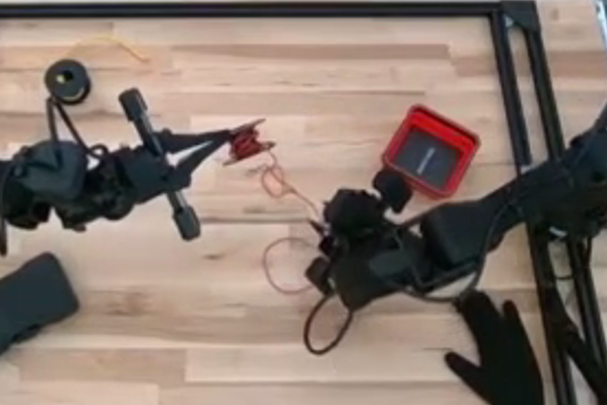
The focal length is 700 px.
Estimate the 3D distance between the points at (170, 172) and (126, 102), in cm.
9.3
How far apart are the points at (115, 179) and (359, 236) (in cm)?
30.9
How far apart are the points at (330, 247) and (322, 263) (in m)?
0.035
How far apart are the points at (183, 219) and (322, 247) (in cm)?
22.7
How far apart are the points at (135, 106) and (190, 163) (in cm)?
9.0
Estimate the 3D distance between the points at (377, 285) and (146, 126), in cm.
31.1
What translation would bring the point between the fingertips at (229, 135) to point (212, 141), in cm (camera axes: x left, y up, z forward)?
2.0, -0.7, -0.9
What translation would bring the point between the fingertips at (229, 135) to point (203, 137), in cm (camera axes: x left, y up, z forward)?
3.0, -0.2, -1.0
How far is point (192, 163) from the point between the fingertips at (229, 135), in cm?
5.4
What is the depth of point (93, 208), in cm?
78.1
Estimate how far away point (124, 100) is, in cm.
76.7
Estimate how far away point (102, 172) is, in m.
0.775
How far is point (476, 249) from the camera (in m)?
0.744
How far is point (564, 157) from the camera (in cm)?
68.9
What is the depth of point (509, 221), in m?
0.726
